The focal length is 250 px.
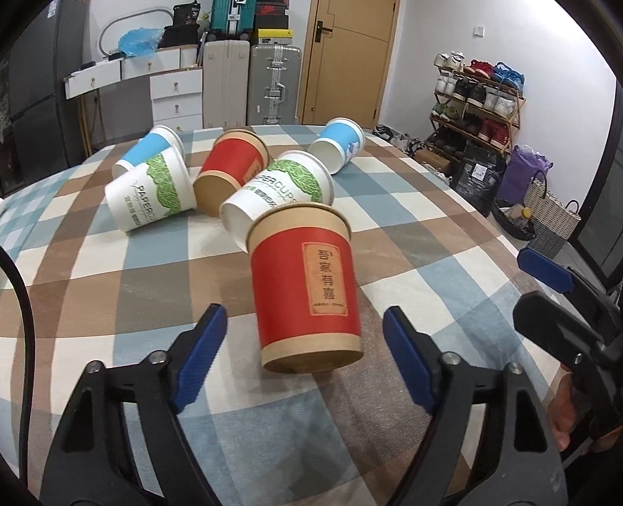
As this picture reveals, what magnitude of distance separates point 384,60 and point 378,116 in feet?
2.410

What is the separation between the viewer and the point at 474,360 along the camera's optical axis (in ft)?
0.513

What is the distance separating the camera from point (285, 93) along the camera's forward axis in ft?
5.227

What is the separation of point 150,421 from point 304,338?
0.263 ft

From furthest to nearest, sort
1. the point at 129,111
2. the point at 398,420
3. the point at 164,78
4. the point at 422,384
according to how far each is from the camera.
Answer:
the point at 129,111 > the point at 164,78 > the point at 398,420 > the point at 422,384

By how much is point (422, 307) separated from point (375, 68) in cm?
292.8

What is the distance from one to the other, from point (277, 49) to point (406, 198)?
1.775 m

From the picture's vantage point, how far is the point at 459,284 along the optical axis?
0.215m

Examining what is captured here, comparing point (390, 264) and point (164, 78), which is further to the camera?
point (164, 78)

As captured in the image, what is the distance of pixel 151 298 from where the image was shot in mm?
164

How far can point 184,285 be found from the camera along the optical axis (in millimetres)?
180

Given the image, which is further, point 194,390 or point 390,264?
point 390,264

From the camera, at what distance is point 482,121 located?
1.389 m

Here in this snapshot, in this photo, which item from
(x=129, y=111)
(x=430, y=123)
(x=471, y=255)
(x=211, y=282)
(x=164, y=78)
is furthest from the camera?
(x=430, y=123)

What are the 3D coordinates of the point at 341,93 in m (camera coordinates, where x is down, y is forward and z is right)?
(-1.714, 2.235, 0.328)

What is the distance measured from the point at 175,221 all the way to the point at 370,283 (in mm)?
207

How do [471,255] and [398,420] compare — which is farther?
[471,255]

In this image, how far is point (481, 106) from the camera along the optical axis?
1307 millimetres

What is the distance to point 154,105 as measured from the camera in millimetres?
1165

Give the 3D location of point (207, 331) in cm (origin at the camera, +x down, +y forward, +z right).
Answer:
(3.1, 8.6, -4.0)

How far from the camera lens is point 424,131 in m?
2.156

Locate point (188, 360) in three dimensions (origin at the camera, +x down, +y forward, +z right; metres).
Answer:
(0.036, 0.069, -0.040)

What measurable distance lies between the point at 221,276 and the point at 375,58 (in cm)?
295.2
